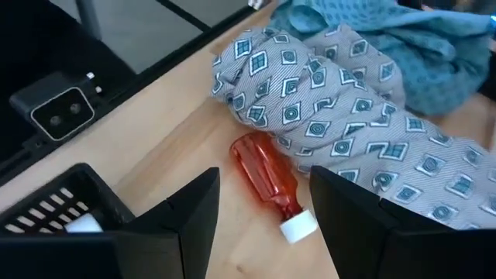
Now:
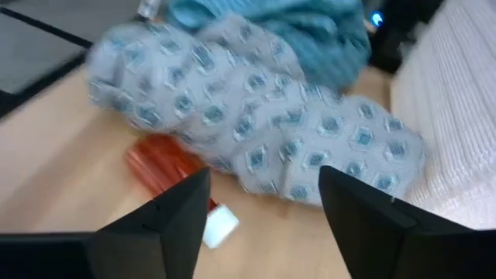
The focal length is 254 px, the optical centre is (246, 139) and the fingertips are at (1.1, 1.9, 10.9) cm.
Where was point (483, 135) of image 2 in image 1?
out of view
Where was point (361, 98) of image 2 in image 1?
[468, 142]
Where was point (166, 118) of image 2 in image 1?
[272, 123]
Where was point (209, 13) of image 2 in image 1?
[323, 21]
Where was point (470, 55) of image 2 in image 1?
out of view
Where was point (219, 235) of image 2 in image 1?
[300, 234]
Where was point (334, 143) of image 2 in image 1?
[429, 184]
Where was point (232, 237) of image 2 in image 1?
[311, 237]
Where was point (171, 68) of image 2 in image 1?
[287, 79]
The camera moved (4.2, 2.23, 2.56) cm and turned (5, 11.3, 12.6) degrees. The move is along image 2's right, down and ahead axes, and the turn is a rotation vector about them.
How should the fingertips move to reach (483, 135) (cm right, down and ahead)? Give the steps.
Match in image 1: out of view, so can't triangulate
Estimated depth ≈ 18.2 cm
Right of the camera ≈ 17.2 cm
Down from the camera ≈ -0.3 cm
From the fingertips = (right, down, depth) − fingertips = (17.2, -0.3, 18.2) − (1.1, 1.9, 10.9) = (16.1, -2.2, 7.3) cm
Would closing now pinch that exact spot? no
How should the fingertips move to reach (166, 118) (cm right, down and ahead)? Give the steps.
Match in image 1: (272, 123)
Lens distortion: small
Corrected for the turn = (272, 123) rotated by (-5, -11.3, -12.6) degrees = (220, 145)
Parallax in x = 220 − 166 = 54 px
Pixels from centre = 220 − 246 = -26 px
Depth = (focal length × move right − pixels from centre × move ahead) ÷ parallax = (254 × 4.2 − (-26) × 2.56) ÷ 54 = (1066.8 − (-66.56)) ÷ 54 = 1133.36 ÷ 54 = 21.0 cm
Right of the camera = (x − centre x) × depth ÷ focal length = (166 − 246) × 21.0 ÷ 254 = -6.6 cm
Down from the camera = (y − centre y) × depth ÷ focal length = (118 − 139) × 21.0 ÷ 254 = -1.7 cm
From the fingertips = (right, down, depth) − fingertips = (-6.6, -1.7, 21.0) − (1.1, 1.9, 10.9) = (-7.7, -3.6, 10.1) cm
Would closing now pinch that exact spot? no
